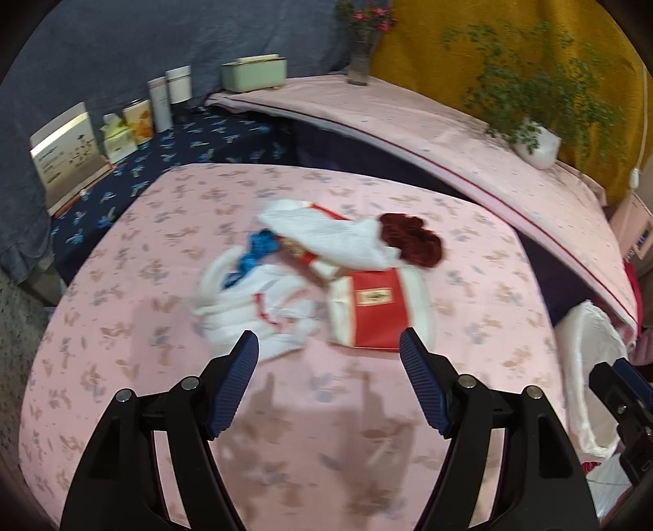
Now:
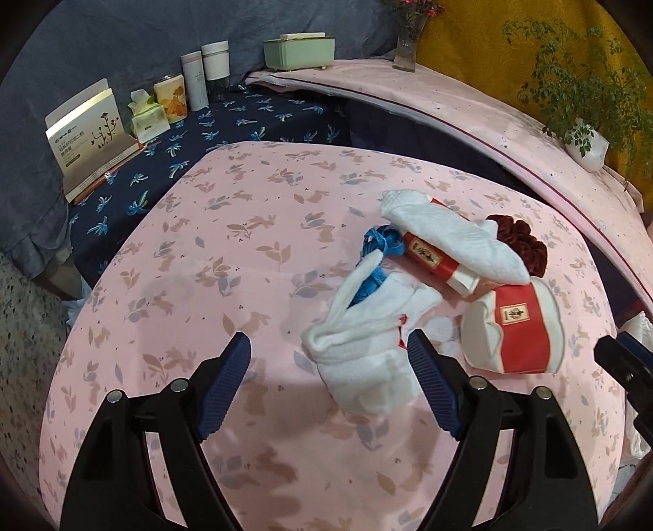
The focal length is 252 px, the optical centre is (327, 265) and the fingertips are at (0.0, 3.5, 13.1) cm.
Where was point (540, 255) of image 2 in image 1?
[430, 246]
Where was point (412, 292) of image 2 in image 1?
[278, 278]
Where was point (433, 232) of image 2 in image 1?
[289, 230]
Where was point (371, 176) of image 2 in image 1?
[281, 189]
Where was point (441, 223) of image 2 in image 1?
[300, 222]
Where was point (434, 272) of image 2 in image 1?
[302, 263]
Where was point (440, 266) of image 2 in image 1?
[303, 258]
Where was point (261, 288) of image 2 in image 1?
[180, 279]
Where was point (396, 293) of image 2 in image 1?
[260, 279]
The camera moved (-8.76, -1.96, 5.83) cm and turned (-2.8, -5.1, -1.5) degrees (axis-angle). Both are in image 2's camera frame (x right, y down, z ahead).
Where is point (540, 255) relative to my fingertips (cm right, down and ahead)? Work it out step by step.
In image 1: (430, 246)
Lens distortion: too large to triangulate
Depth ≈ 19.7 cm
Right of the camera ≈ 22.9 cm
Down from the camera ≈ -1.0 cm
Offset = (right, down, depth) − fingertips = (22.9, -1.0, 19.7) − (0.0, 3.5, 13.1) = (22.9, -4.5, 6.6) cm
Between the fingers? no
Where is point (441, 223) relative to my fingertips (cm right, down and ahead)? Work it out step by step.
In image 1: (300, 222)
Lens distortion: too large to triangulate
Depth ≈ 17.2 cm
Right of the camera ≈ 8.5 cm
Down from the camera ≈ -3.1 cm
Offset = (right, down, depth) − fingertips = (8.5, -3.1, 17.2) − (0.0, 3.5, 13.1) = (8.5, -6.6, 4.1) cm
Between the fingers? no
